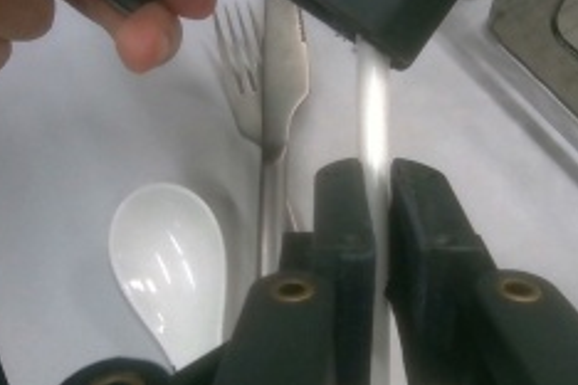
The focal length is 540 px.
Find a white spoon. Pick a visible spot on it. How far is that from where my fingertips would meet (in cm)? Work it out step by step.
Where the fingertips would meet: pixel (370, 197), depth ~ 11.2 cm
White spoon: pixel (166, 238), depth ~ 20.8 cm
Forward = object depth - fingertip depth = 20.8 - 11.2 = 9.6 cm
Right of the fingertips ~ -7.1 cm
Down from the fingertips ~ 2.2 cm
Distance = sqrt(forward**2 + right**2 + down**2) = sqrt(9.6**2 + (-7.1)**2 + 2.2**2) = 12.1 cm
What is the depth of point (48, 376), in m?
0.204
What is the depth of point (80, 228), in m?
0.228
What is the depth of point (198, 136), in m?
0.243
